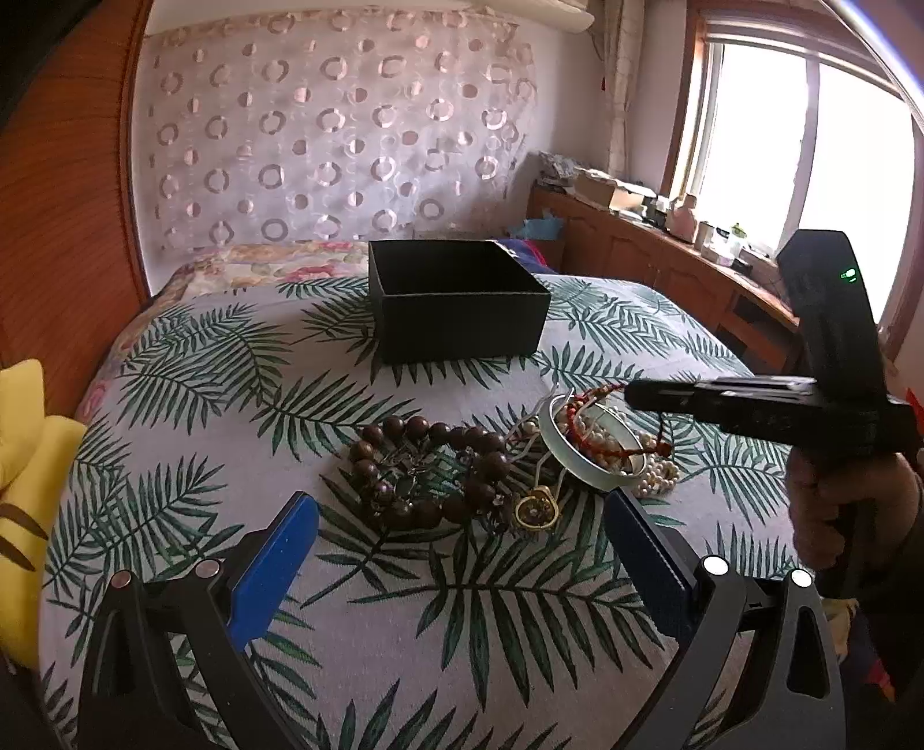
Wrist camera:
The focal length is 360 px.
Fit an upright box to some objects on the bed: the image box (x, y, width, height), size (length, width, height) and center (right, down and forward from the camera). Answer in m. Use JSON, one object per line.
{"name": "brown bead bracelet", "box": [349, 415, 162, 115], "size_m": [0.075, 0.064, 0.033], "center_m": [-0.020, 0.043, 0.173]}

